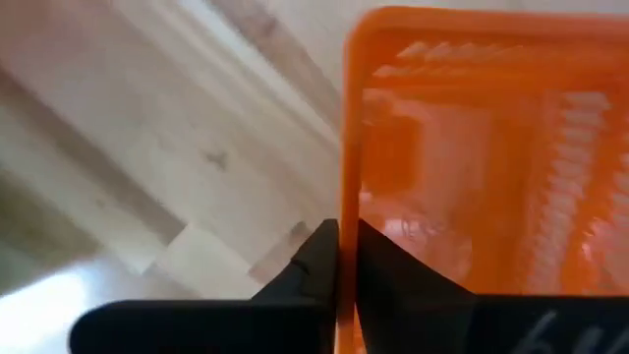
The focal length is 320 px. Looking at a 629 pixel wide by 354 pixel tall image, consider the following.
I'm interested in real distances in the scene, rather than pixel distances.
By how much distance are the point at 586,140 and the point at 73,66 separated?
24.0cm

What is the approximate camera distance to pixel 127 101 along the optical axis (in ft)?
0.50

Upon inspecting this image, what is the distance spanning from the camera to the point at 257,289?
175mm

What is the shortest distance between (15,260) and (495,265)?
267mm

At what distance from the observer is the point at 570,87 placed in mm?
134

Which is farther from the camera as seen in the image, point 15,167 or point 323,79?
point 15,167

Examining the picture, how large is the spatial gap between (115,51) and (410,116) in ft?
0.45

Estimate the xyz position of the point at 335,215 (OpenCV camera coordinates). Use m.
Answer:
(0.010, 0.018, 0.159)

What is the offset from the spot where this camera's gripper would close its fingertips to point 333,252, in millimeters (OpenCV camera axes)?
(-6, -1, -32)

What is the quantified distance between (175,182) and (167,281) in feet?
0.20

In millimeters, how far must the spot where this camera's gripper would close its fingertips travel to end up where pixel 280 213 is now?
59

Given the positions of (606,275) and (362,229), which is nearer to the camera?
(362,229)

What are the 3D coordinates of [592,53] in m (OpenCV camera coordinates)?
(0.108, -0.049, 0.123)

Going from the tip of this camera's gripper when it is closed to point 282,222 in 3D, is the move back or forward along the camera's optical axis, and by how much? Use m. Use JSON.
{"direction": "forward", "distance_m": 0.053}

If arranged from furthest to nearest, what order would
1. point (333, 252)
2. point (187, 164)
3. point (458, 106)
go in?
point (187, 164), point (458, 106), point (333, 252)

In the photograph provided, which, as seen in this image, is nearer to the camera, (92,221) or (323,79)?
(323,79)

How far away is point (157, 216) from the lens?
16.8 cm

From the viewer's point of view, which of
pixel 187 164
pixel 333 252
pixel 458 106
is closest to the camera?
pixel 333 252

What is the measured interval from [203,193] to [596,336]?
0.15m

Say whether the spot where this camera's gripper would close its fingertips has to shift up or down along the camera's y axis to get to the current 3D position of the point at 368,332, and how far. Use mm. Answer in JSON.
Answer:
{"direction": "down", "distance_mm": 19}

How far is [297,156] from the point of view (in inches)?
6.04

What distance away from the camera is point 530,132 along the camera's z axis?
142 millimetres

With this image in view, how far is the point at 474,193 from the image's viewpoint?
5.91 inches

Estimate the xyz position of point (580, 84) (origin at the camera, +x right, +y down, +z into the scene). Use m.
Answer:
(0.112, -0.040, 0.133)

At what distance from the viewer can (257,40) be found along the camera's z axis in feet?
0.46

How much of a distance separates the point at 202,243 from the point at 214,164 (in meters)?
0.04

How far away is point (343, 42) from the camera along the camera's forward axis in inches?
5.41
